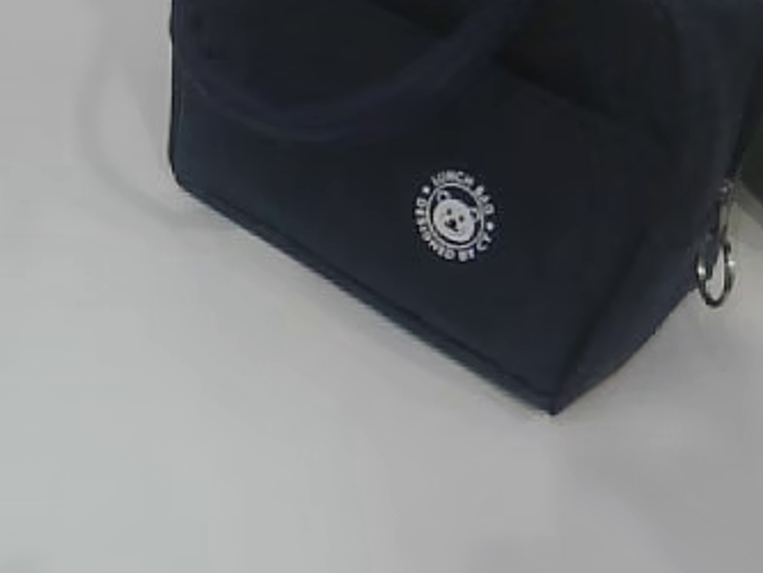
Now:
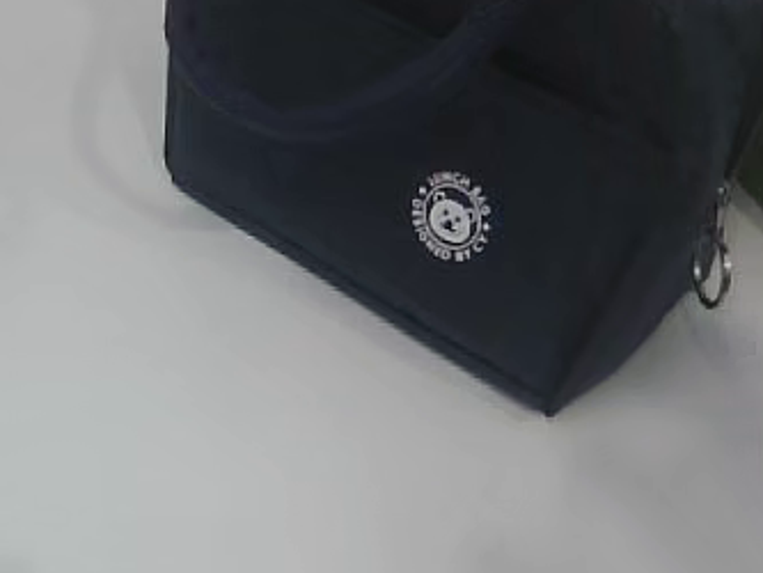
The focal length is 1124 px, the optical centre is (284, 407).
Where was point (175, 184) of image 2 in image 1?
[179, 184]
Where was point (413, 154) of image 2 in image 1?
[417, 154]
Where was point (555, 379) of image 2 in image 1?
[559, 378]
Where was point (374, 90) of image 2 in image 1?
[378, 90]
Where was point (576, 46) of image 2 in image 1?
[579, 46]
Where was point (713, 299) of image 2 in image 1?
[717, 297]
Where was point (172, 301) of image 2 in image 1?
[177, 301]
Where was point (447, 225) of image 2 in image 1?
[451, 225]
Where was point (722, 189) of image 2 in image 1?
[726, 188]
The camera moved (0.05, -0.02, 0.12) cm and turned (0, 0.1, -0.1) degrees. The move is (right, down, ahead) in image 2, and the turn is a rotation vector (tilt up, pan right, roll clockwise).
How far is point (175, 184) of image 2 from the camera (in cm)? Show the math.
Match in image 1: (179, 184)
Lens distortion: small
With the camera's turn undone = (179, 184) rotated by (0, -0.1, 0.1) degrees = (177, 184)
Disparity in x = 177 - 175 = 2 px, too small to triangulate
Depth by eye ≈ 52.3 cm
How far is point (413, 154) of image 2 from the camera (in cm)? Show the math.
Match in image 1: (417, 154)
Lens distortion: small
With the camera's turn undone = (417, 154) rotated by (0, -0.1, 0.1) degrees = (415, 154)
Disparity in x = 415 - 413 = 2 px, too small to triangulate
Depth by eye ≈ 40.3 cm
